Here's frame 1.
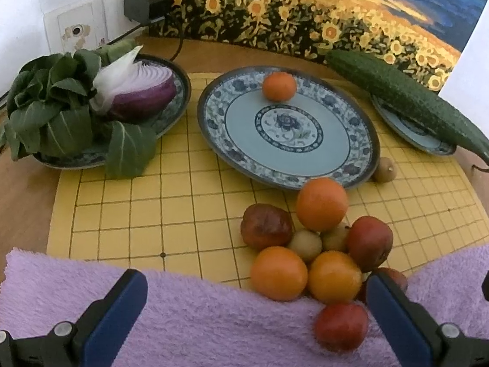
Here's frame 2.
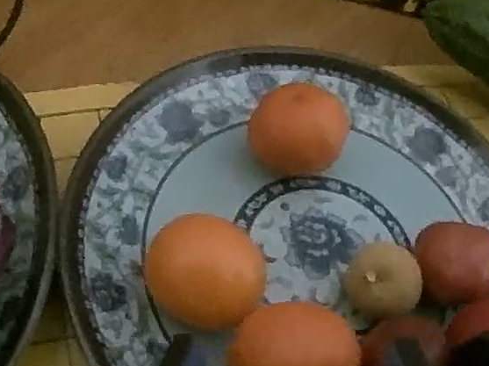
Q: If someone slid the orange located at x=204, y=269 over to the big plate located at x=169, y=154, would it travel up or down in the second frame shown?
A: up
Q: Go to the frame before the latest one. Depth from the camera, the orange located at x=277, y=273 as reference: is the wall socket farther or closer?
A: farther
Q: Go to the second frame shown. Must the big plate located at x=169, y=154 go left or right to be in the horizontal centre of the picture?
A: right
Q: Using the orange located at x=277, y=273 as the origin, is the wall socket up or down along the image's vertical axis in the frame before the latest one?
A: up
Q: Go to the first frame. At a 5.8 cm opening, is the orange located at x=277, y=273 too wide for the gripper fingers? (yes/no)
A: No
